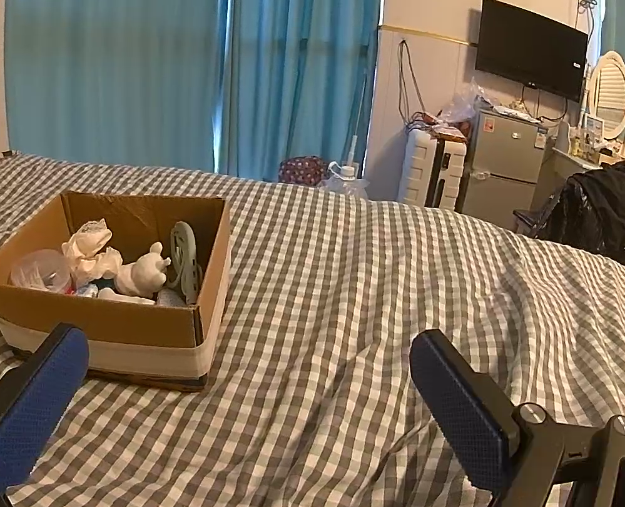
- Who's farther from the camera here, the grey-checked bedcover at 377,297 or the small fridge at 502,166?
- The small fridge.
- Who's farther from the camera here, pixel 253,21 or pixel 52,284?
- Pixel 253,21.
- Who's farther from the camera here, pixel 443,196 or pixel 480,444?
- Pixel 443,196.
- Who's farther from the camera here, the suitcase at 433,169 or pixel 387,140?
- Pixel 387,140.
